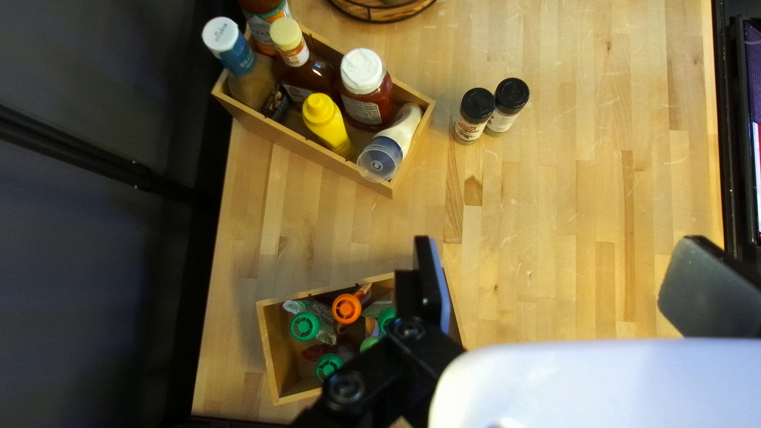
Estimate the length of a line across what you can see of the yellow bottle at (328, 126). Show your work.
True span ~ 3.9 cm
Opposite edges: (318, 136), (341, 116)
Span in pixels = sqrt((341 - 318)**2 + (136 - 116)**2) = 30 px
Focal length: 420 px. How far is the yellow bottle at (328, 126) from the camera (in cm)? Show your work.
Depth = focal length * true span / span in pixels = 420 * 3.9 / 30 = 54.6 cm
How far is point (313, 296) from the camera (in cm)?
54.4
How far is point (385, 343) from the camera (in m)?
0.107
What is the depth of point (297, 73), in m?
0.532
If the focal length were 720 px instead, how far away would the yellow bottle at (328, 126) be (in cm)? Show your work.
Depth = focal length * true span / span in pixels = 720 * 3.9 / 30 = 93.6 cm
